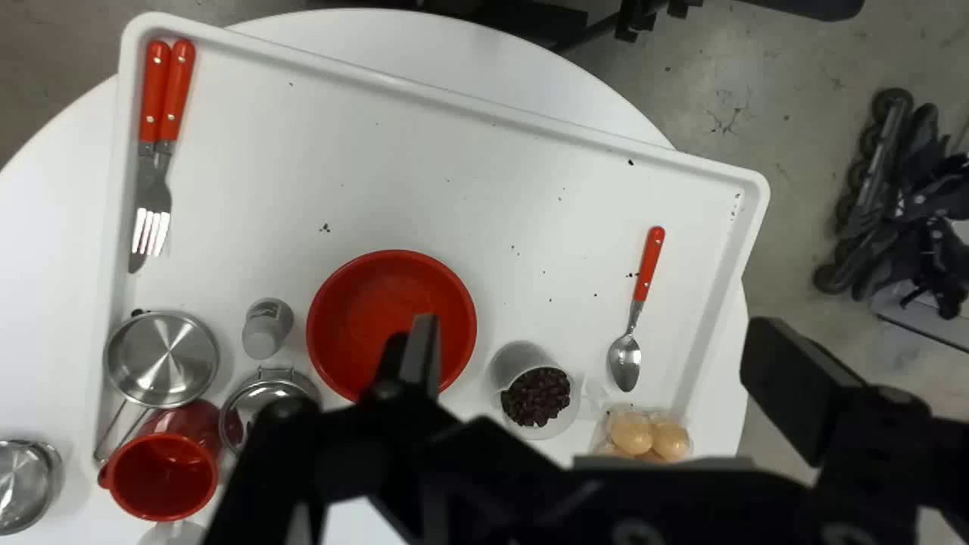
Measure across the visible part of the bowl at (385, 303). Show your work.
Actual size: about 16.4 cm
Opposite edges: (306, 332), (475, 314)
Size in pixels = sqrt((475 - 306)^2 + (332 - 314)^2) = 170 px
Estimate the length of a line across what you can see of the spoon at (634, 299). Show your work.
Actual size: about 18.4 cm
Opposite edges: (618, 387), (648, 231)
Size in pixels = sqrt((648 - 618)^2 + (387 - 231)^2) = 159 px
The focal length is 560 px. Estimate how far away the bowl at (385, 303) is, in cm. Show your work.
Depth = focal length * actual size / size in pixels = 560 * 16.4 / 170 = 54.0 cm
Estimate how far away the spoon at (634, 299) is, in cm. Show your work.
Depth = focal length * actual size / size in pixels = 560 * 18.4 / 159 = 64.8 cm
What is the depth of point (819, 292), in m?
1.619
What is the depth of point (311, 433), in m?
0.103
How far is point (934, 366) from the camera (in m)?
1.787
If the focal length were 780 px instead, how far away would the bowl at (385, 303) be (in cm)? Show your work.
Depth = focal length * actual size / size in pixels = 780 * 16.4 / 170 = 75.2 cm
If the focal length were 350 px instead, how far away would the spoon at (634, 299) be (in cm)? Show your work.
Depth = focal length * actual size / size in pixels = 350 * 18.4 / 159 = 40.5 cm
